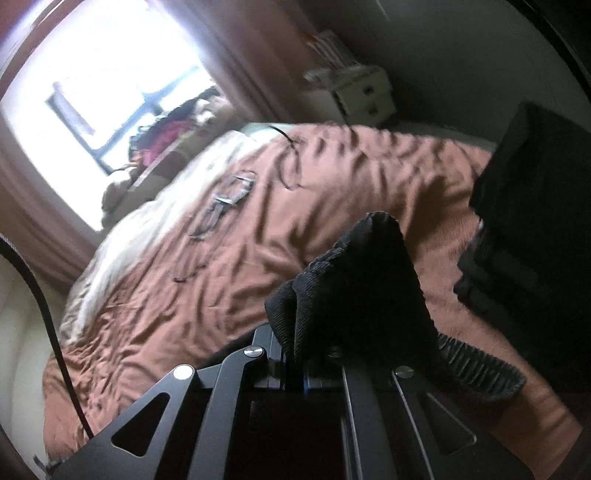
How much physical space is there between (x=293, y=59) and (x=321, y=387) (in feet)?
4.995

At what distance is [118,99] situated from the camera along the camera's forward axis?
4.415 feet

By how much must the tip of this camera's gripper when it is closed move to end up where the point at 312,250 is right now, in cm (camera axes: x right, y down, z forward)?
(2.4, -3.7, 18.1)

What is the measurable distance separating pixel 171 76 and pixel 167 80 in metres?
0.050

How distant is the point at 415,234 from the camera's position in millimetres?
279

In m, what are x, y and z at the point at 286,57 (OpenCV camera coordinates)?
(-0.039, -1.124, 1.032)

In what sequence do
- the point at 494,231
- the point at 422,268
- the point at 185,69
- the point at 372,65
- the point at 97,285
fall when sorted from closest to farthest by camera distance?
the point at 494,231
the point at 422,268
the point at 97,285
the point at 372,65
the point at 185,69

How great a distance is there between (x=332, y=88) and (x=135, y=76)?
1.781 metres

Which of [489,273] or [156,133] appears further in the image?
[156,133]

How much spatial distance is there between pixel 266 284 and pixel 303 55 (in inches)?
55.77

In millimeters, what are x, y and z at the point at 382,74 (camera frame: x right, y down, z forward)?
(509, -1008, 1005)

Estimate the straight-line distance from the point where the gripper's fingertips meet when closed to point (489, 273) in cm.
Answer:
19.2

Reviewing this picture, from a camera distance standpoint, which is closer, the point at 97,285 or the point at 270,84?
the point at 97,285

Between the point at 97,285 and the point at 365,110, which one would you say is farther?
the point at 365,110

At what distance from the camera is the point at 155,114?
1.603 meters

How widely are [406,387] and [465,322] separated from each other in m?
0.202

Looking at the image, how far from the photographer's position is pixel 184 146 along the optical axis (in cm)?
124.2

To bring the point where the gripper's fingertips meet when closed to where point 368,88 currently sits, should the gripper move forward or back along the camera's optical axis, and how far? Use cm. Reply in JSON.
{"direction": "forward", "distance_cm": 90.6}

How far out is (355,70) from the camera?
3.276ft

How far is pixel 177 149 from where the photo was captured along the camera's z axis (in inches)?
48.28

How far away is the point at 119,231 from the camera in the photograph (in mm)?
937

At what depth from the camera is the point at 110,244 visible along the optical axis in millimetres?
902

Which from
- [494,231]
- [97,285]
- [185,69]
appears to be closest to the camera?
[494,231]

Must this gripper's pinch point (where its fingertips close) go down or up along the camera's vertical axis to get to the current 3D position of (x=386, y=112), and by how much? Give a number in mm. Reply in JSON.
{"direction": "up", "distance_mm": 865}

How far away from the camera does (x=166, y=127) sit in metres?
1.225

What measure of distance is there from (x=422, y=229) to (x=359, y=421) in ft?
0.931

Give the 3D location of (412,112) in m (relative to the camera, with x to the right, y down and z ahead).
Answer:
(0.713, -0.836, 1.118)
